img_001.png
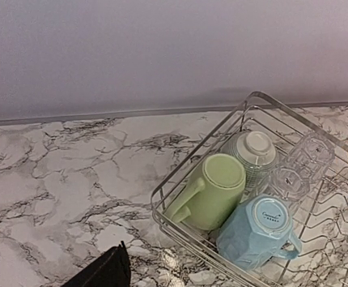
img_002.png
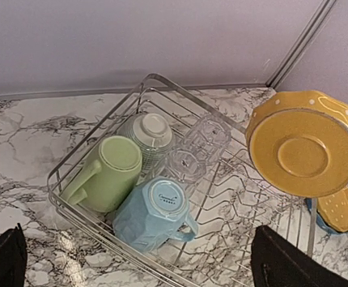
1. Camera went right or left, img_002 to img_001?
left
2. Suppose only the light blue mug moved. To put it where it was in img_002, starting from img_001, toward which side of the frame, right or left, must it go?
left
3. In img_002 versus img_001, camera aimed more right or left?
right
